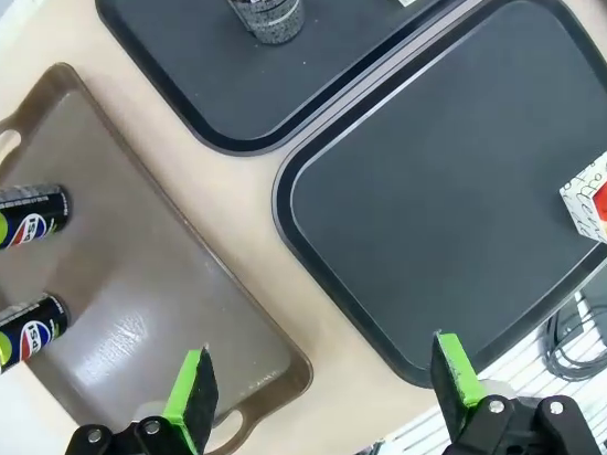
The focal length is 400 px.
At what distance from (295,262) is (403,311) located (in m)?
0.107

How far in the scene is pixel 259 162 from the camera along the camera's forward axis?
0.334 metres

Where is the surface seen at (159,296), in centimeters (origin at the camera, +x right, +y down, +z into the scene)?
(-13.7, 6.5, 36.0)

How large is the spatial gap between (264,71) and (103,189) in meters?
0.185

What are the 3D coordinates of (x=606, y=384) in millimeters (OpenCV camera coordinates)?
(518, 268, 505)

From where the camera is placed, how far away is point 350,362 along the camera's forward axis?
1.187 feet

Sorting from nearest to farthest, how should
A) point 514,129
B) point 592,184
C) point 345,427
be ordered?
point 592,184 < point 514,129 < point 345,427

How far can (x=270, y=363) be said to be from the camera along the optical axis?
363 mm

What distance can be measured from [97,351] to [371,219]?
0.317m

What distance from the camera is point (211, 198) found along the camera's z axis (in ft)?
1.125

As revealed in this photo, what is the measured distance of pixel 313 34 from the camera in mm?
309

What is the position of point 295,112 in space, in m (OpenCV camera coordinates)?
(-0.007, -0.096, 0.323)

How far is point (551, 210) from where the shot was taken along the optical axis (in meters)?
0.319

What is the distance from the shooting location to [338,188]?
332mm

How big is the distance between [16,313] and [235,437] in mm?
247

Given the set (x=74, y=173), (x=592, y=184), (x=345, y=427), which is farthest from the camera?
(x=345, y=427)

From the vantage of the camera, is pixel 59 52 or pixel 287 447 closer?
pixel 59 52

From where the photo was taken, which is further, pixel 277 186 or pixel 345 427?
pixel 345 427

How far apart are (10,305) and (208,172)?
30.6 centimetres

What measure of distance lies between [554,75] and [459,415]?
0.329 m

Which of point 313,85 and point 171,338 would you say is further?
point 171,338

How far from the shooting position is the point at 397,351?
0.354 metres

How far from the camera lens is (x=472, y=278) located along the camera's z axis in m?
0.337
